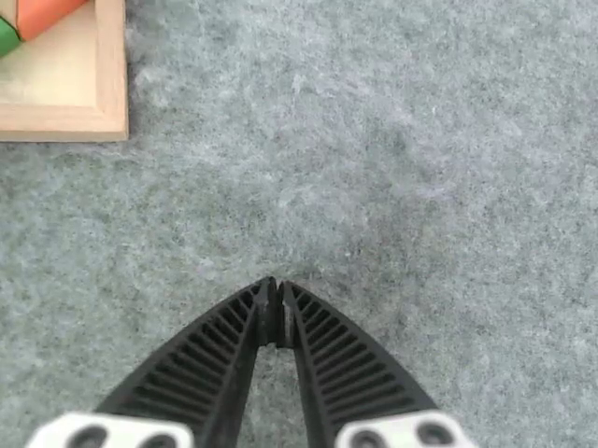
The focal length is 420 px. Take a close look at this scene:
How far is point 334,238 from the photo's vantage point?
0.163m

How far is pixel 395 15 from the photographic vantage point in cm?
20.2

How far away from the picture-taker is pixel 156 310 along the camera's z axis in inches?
5.44

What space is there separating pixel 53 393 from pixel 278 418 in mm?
69

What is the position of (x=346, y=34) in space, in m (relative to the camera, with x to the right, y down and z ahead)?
(0.017, -0.086, 0.191)

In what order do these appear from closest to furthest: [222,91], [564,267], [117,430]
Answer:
[117,430], [222,91], [564,267]

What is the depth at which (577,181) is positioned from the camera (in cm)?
20.8

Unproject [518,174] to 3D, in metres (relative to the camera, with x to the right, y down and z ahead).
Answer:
(0.098, -0.024, 0.198)

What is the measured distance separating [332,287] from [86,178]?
0.307 ft

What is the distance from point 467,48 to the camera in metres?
0.210

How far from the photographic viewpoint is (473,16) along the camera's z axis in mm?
217

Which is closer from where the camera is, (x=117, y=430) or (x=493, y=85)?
(x=117, y=430)

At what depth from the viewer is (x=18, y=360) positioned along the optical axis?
0.124m

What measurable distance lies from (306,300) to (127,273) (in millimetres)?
61

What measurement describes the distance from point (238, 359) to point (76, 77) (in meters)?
0.117

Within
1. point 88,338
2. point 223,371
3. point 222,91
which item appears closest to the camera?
point 223,371

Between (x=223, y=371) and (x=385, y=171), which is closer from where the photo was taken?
(x=223, y=371)

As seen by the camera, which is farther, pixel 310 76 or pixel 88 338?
pixel 310 76

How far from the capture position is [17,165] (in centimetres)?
13.7

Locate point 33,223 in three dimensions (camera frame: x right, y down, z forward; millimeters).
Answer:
(-87, 0, 134)

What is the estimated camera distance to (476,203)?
187 millimetres

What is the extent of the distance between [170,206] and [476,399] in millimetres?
136

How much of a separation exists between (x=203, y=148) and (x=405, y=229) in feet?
0.283
